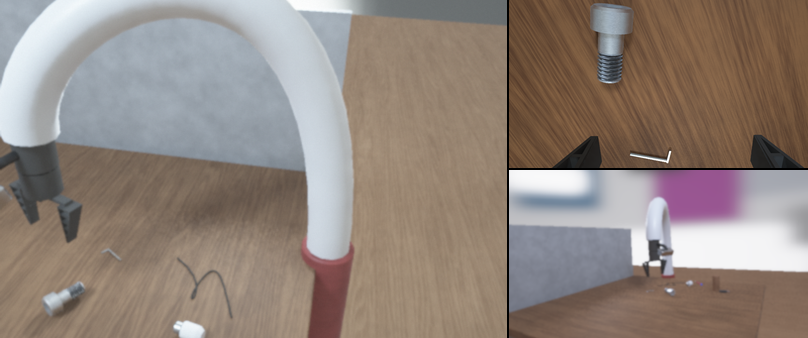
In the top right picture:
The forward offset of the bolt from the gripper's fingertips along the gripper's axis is 69 millimetres.
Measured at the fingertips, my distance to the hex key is 128 millimetres.
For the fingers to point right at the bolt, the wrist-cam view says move up.
